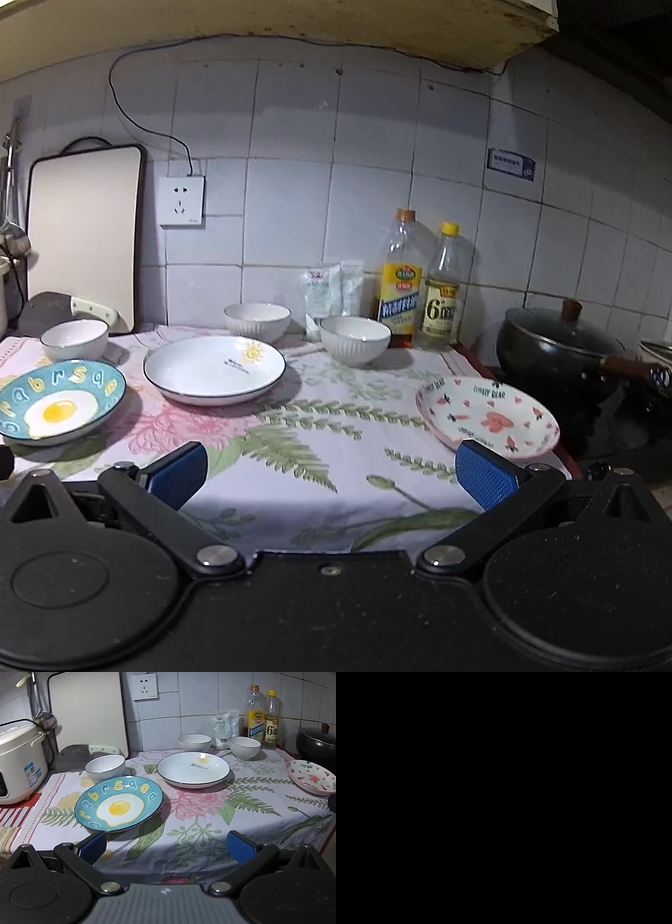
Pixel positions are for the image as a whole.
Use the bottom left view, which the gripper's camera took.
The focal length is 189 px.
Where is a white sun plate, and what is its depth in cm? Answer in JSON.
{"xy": [193, 770], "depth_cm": 55.1}
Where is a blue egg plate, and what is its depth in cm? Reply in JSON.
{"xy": [119, 804], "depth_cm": 42.6}
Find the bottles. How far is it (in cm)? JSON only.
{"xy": [256, 716], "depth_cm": 61.4}
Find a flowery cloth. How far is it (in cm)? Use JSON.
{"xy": [213, 835], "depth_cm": 33.8}
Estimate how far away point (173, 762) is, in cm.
56.8
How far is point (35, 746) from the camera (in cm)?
49.4
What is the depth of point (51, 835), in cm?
35.4
